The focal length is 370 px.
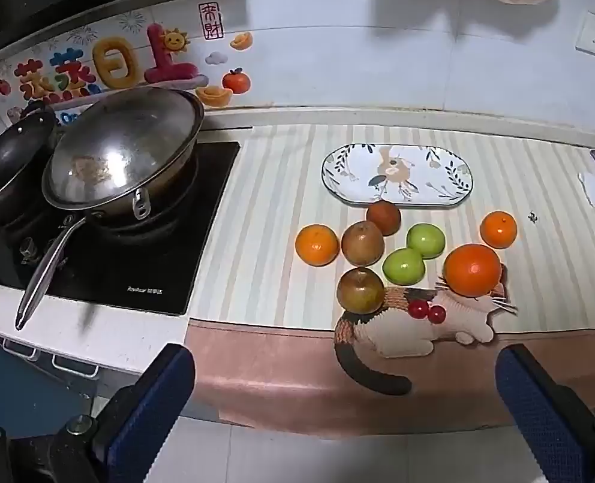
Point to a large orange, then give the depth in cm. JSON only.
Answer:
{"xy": [472, 271], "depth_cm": 46.1}

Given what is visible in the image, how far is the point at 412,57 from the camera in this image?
62.4cm

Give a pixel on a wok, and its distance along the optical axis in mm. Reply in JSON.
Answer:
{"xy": [124, 149], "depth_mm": 495}

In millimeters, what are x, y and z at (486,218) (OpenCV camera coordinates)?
(305, -38, 541)

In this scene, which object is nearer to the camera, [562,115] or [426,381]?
[426,381]

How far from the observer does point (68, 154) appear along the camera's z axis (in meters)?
0.49

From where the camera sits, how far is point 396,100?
70.5 centimetres

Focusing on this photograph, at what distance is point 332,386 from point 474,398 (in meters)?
0.18

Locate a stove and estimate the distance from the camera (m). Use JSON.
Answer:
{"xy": [113, 251], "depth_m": 0.584}

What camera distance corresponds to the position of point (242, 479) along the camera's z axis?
0.97 metres

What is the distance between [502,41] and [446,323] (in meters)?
0.55

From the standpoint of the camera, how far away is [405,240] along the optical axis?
0.56 metres

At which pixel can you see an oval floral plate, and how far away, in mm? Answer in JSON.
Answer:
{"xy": [397, 175], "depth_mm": 642}

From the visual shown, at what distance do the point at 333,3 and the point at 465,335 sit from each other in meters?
0.59

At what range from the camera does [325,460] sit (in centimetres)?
98.9

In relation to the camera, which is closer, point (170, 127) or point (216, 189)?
point (170, 127)

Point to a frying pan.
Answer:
[1,167]

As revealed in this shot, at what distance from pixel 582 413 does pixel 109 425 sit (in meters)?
0.11

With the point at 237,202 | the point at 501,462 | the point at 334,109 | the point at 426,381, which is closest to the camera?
the point at 426,381

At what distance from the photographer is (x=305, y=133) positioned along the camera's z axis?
0.75m

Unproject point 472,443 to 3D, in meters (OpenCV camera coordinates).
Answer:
(0.543, 0.659, 0.957)

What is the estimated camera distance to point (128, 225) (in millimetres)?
547
